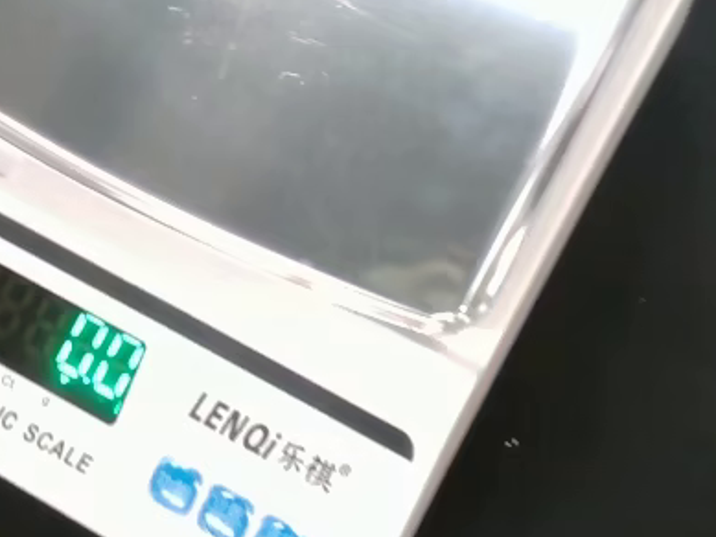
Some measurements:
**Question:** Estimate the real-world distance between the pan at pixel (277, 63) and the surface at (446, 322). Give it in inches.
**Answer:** 3.4 inches

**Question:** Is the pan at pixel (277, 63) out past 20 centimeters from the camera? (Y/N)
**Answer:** Y

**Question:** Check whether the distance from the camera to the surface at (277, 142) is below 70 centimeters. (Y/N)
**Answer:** Y

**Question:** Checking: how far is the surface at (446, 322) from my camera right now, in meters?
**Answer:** 0.266 meters

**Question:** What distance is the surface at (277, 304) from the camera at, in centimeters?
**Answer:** 28.6 centimeters

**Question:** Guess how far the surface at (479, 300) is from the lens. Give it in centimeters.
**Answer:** 26.8 centimeters

